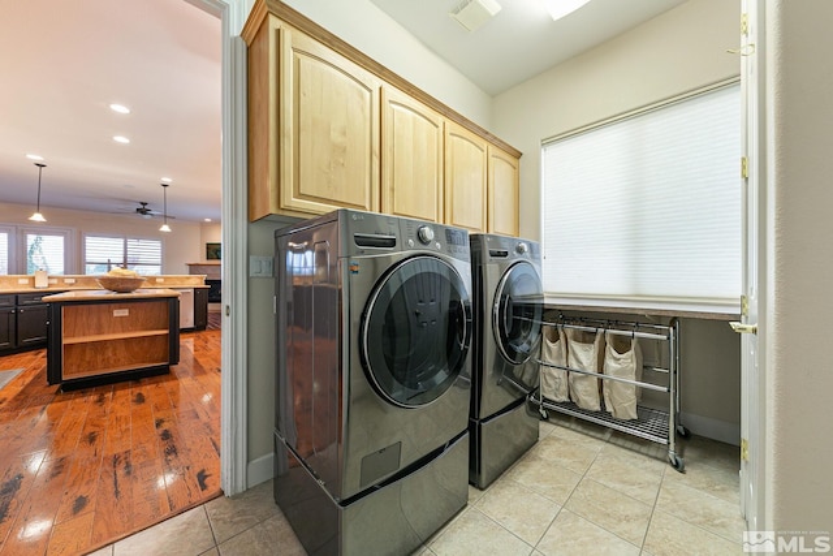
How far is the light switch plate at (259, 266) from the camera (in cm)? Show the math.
Edges: (249, 266), (273, 266)
True size ~ 12.4 cm
Size in the image = 273 - 249 = 24 px
Focal length ~ 310 px
Distance = focal length * true size / size in the image = 310 * 12.4 / 24 = 160.2 cm
